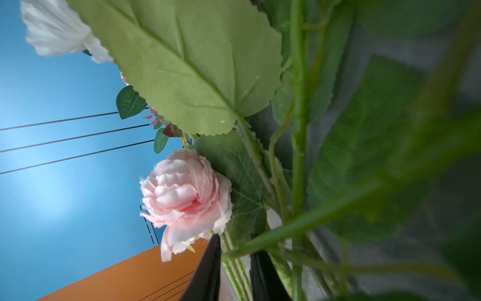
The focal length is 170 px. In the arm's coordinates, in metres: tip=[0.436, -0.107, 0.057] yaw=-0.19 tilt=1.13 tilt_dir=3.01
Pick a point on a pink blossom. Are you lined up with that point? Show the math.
Pink blossom: at (186, 191)
Spot straight below the gripper: (262, 227)
Error right in the picture: about -0.028 m
Error up in the picture: about 0.018 m
Picture right, in the arm's axes = (cos(yaw), sin(yaw)) = (cos(-0.19), sin(-0.19)) = (0.982, -0.189)
Picture up, in the arm's axes = (-sin(yaw), cos(yaw)) = (0.189, 0.982)
Move = error right * picture right + error up * picture up = -0.028 * (0.982, -0.189) + 0.018 * (0.189, 0.982) = (-0.024, 0.023) m
New position = tip + move = (0.436, -0.107) + (-0.024, 0.023) = (0.412, -0.084) m
Length of the move = sqrt((-0.024)^2 + 0.023^2) = 0.033 m
Lined up (within 0.02 m)? 0.033 >= 0.02, so no
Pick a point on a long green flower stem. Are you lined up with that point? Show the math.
Long green flower stem: at (288, 255)
Spot straight below the gripper: (262, 227)
Error right in the picture: about 0.020 m
Error up in the picture: about 0.002 m
Picture right, in the arm's axes = (cos(yaw), sin(yaw)) = (cos(-0.19), sin(-0.19)) = (0.982, -0.189)
Picture up, in the arm's axes = (-sin(yaw), cos(yaw)) = (0.189, 0.982)
Move = error right * picture right + error up * picture up = 0.020 * (0.982, -0.189) + 0.002 * (0.189, 0.982) = (0.020, -0.002) m
New position = tip + move = (0.436, -0.107) + (0.020, -0.002) = (0.456, -0.109) m
Length of the move = sqrt(0.020^2 + (-0.002)^2) = 0.02010 m
Lined up (within 0.02 m)? 0.02010 >= 0.02, so no
